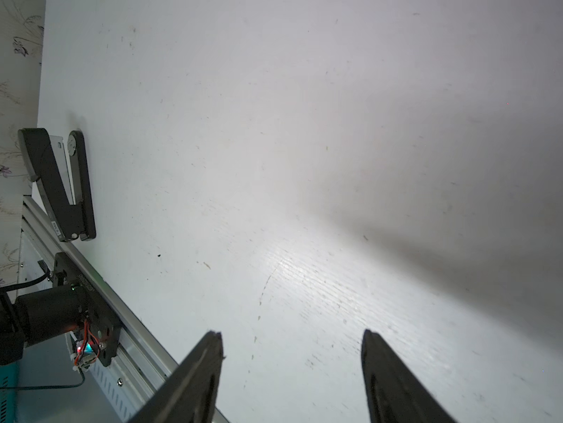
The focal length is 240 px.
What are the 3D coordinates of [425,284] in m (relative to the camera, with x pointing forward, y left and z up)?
(0.136, -0.084, -0.040)

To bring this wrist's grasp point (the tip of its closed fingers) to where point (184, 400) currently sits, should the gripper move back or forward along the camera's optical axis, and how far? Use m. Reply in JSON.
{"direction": "back", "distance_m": 0.027}

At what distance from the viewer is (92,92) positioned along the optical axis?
1.045 feet

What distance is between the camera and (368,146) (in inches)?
5.82

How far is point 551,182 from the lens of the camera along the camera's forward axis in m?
0.108

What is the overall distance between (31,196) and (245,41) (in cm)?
58.6

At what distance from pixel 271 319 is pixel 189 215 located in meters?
0.120

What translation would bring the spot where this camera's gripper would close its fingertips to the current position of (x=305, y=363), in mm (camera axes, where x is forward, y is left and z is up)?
(83, -16, -56)

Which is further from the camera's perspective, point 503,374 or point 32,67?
point 32,67

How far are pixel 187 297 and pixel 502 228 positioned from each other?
252 millimetres

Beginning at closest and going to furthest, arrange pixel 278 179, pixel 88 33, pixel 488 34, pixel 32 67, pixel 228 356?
pixel 488 34 < pixel 278 179 < pixel 228 356 < pixel 88 33 < pixel 32 67

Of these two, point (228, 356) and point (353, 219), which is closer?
point (353, 219)

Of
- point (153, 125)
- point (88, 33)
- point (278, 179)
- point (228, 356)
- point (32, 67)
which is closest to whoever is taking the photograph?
point (278, 179)

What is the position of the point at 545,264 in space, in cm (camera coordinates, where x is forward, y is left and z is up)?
(11.1, -12.7, -2.4)

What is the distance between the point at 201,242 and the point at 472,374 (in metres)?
0.214

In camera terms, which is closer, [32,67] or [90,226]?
[90,226]

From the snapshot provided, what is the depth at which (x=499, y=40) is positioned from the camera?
0.376 ft

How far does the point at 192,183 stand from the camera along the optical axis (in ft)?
0.754

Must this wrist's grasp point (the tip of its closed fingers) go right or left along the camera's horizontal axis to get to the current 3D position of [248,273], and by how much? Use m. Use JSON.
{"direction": "left", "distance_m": 0.030}

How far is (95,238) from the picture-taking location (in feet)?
1.121

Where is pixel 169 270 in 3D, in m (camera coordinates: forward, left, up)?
(0.255, 0.119, -0.059)

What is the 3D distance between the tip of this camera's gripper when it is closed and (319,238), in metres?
0.083

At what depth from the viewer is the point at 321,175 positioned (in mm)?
164

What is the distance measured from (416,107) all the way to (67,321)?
1.499 feet

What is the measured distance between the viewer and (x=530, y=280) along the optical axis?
0.374 ft

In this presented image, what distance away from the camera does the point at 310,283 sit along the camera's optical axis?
173 millimetres

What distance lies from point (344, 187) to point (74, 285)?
40.8cm
